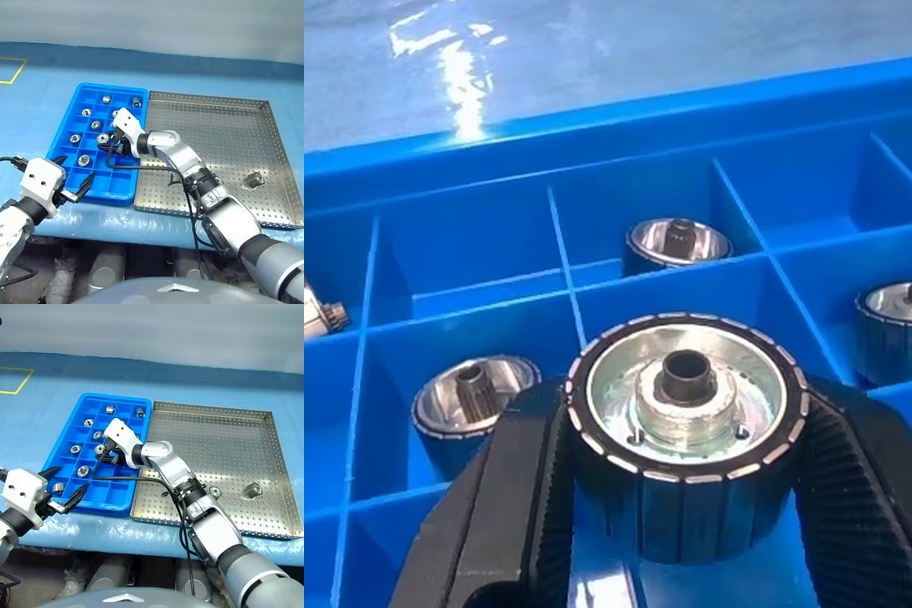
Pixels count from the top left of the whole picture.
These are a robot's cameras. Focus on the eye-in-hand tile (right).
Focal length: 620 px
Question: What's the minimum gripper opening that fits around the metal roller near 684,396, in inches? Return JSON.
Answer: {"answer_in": 1.2}

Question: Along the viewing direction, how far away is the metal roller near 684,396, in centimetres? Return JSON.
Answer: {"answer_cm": 8.3}

